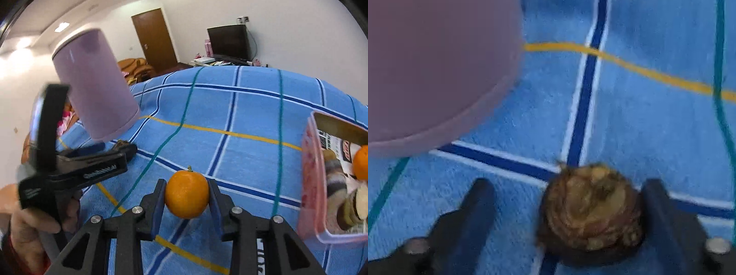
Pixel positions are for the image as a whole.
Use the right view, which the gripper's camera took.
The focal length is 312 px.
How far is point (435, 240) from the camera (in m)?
0.078
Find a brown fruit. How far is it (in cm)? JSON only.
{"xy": [592, 212], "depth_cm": 10.1}
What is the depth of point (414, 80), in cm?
11.2
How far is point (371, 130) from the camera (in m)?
0.119
